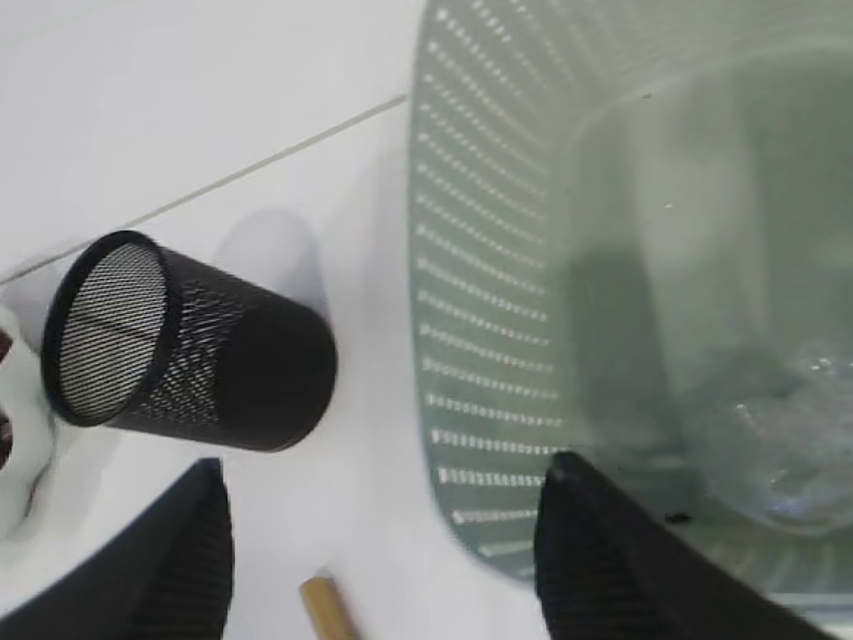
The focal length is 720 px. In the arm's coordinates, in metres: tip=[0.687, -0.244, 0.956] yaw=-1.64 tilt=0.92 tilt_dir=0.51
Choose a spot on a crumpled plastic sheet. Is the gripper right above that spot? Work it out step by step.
Crumpled plastic sheet: pixel (781, 423)
Where the gripper would land: (646, 510)
Gap right in the picture ~ 0.045 m
Gap up in the picture ~ 0.025 m
Picture right, in the arm's axes = (cos(yaw), sin(yaw)) = (cos(-1.64), sin(-1.64)) = (-0.069, -0.998)
Picture up, in the arm's axes = (-sin(yaw), cos(yaw)) = (0.998, -0.069)
Move = gap right * picture right + gap up * picture up = 0.045 * (-0.069, -0.998) + 0.025 * (0.998, -0.069) = (0.022, -0.047) m
New position = tip + move = (0.687, -0.244) + (0.022, -0.047) = (0.709, -0.291) m
Distance to move = sqrt(0.022**2 + (-0.047)**2) = 0.052 m
Lined up (within 0.02 m)? 0.052 >= 0.02, so no
